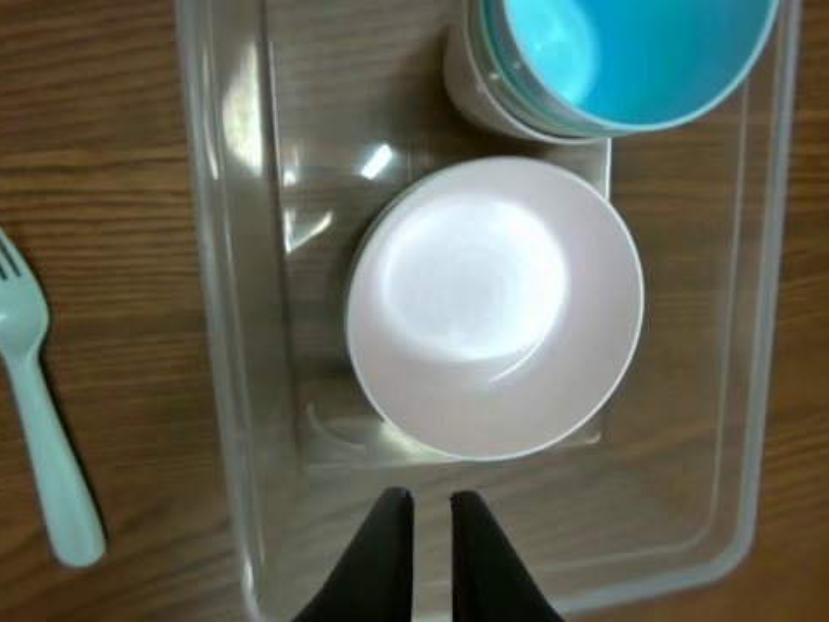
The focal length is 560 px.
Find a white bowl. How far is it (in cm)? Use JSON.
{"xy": [496, 301], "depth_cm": 25.6}
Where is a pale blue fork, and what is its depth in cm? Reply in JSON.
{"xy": [9, 296], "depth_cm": 23.4}
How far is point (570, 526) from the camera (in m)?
0.31
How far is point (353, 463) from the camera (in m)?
0.28
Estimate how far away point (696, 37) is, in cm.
16.7
